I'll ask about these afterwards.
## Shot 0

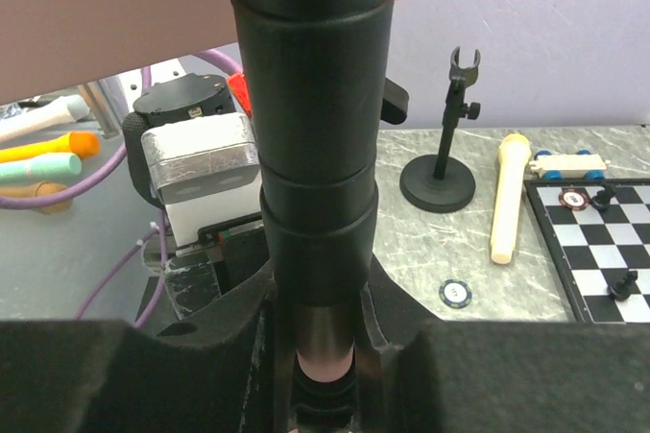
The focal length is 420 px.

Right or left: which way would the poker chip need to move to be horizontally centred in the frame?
Left.
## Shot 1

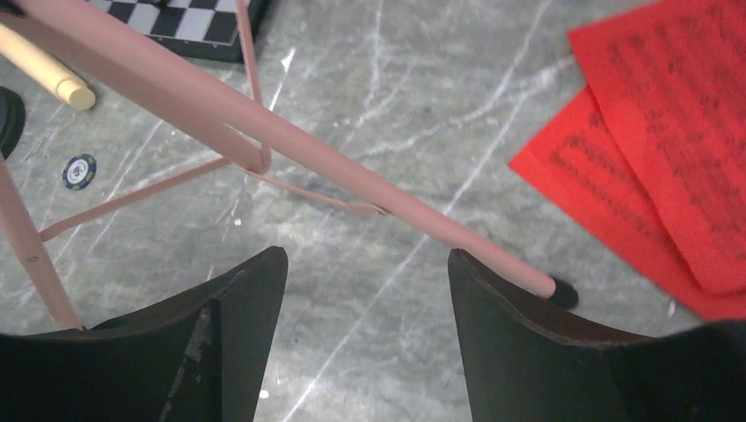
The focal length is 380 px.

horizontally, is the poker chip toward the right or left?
Left.
